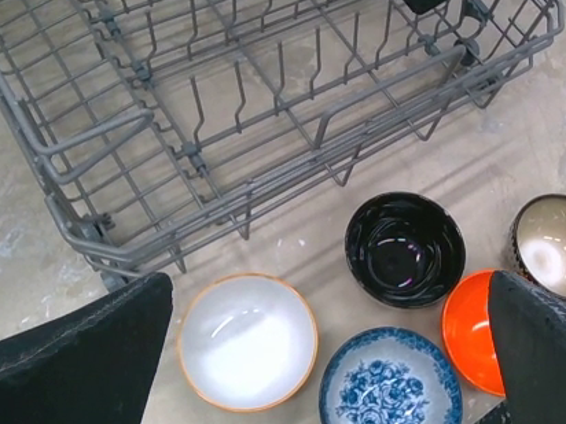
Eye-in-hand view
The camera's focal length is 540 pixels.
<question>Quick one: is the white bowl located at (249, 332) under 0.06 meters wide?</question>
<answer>No</answer>
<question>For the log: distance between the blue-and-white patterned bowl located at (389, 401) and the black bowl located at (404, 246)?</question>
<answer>~0.146 meters</answer>
